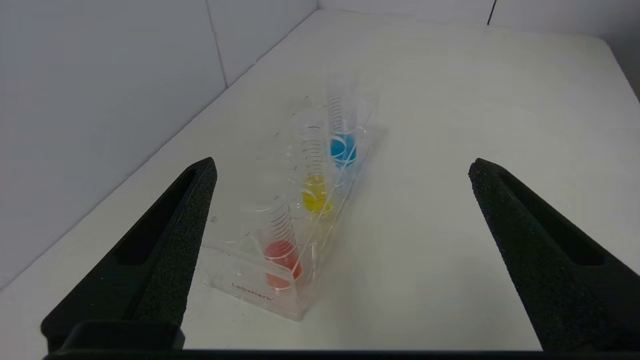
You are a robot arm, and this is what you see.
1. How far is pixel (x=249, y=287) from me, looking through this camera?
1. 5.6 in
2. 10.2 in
2
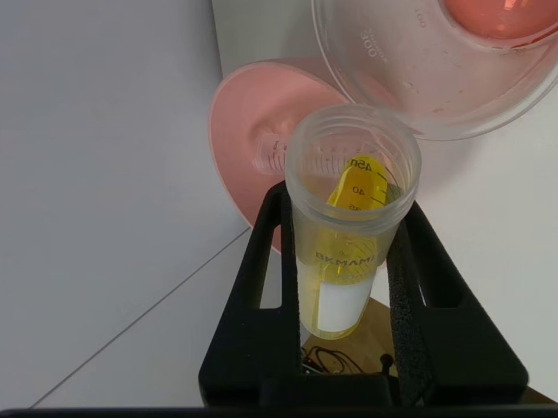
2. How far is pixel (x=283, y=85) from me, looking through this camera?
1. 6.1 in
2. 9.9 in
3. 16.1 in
2
